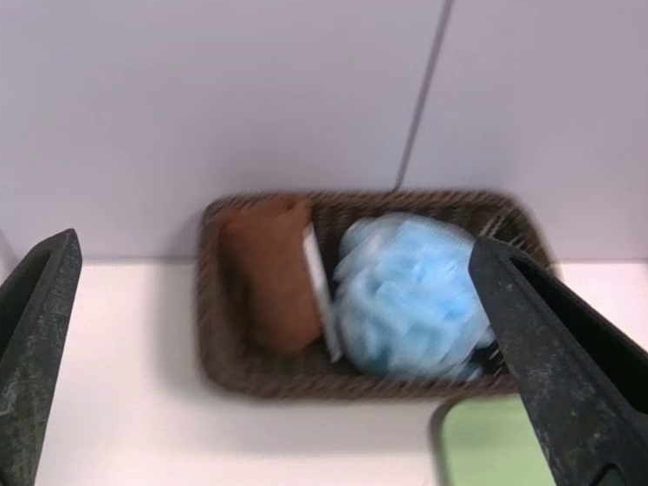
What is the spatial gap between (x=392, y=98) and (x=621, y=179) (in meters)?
0.24

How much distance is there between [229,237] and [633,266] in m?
0.45

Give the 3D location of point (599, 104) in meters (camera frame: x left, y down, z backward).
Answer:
(-0.221, -0.112, -0.499)

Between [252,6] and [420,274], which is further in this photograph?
[420,274]

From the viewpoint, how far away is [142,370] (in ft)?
1.71

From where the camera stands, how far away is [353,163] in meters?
0.52

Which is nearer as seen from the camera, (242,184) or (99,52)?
(99,52)

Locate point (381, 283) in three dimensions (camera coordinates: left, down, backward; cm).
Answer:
(-4.6, 3.4, -48.0)

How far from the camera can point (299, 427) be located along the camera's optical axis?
498 mm

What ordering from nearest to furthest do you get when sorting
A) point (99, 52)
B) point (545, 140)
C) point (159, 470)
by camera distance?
point (99, 52)
point (159, 470)
point (545, 140)

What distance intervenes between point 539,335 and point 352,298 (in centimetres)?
38.2

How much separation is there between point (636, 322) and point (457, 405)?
218 mm

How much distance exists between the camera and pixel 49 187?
50.6 centimetres

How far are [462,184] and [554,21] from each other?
0.16 metres

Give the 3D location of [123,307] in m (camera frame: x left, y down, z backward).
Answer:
(0.212, 0.069, -0.566)

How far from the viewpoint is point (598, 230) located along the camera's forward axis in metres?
0.61

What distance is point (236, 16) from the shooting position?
40.2 centimetres

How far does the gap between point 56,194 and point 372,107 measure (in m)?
0.31

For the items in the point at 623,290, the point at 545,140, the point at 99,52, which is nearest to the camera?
the point at 99,52

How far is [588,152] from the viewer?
0.54 metres

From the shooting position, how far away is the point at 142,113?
456 millimetres

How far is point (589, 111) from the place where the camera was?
0.50m

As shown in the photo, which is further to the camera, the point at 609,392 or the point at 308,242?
the point at 308,242
